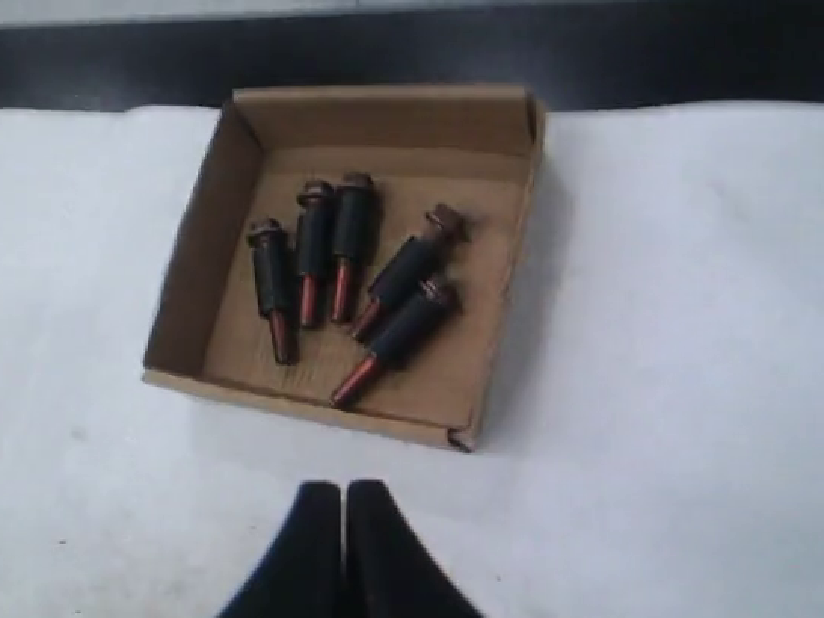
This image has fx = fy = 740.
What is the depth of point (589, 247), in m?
0.32
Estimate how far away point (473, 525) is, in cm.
30.6
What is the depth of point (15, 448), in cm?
40.7
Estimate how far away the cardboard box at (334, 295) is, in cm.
33.8
